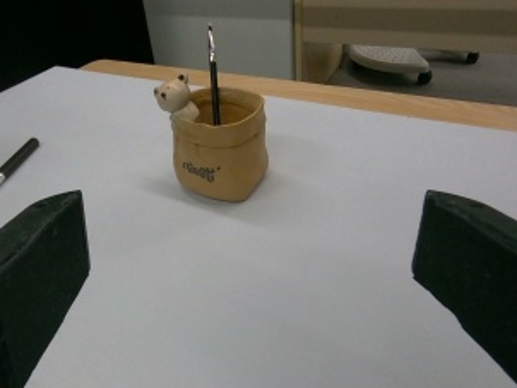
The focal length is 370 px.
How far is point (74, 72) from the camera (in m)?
0.65
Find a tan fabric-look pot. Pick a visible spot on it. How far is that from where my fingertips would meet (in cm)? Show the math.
Where the fingertips would meet: pixel (246, 204), depth ≈ 11.2 cm
Tan fabric-look pot: pixel (221, 152), depth ≈ 29.0 cm
Ahead = object depth - fingertip depth = 29.0 - 11.2 = 17.8 cm
Right of the fingertips ≈ -0.5 cm
Down from the fingertips ≈ -3.0 cm
Distance = √(ahead² + right² + down²) = √(17.8² + (-0.5)² + (-3.0)²) = 18.1 cm
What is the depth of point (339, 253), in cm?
26.4
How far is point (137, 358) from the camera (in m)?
0.22
